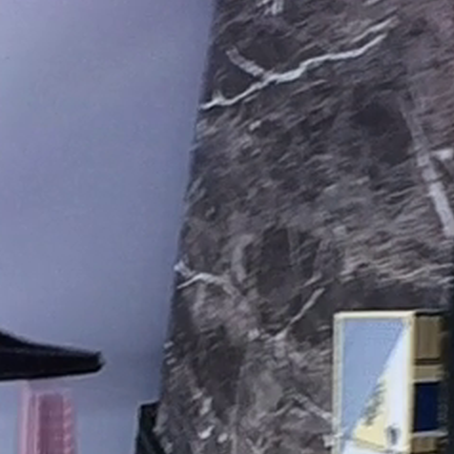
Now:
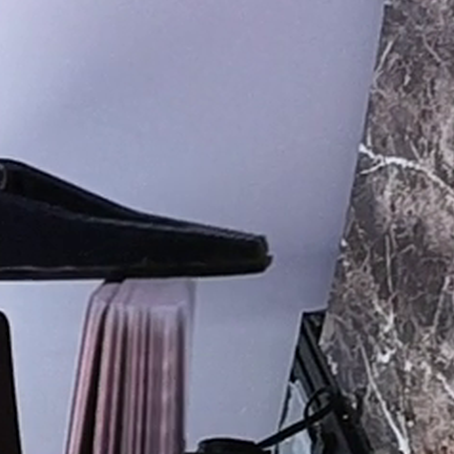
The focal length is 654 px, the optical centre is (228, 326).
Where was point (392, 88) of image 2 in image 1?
[199, 218]
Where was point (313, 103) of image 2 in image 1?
[138, 231]
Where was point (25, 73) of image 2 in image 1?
out of view
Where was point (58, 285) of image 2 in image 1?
out of view
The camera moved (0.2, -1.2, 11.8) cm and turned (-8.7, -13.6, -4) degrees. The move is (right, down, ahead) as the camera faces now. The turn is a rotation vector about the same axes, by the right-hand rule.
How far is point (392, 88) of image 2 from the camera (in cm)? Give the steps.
Match in image 1: (199, 218)
Lens distortion: too large to triangulate
Depth by eye: about 45.1 cm
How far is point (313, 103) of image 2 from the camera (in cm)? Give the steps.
Match in image 1: (138, 231)
Lens distortion: too large to triangulate
Depth by eye: about 53.1 cm
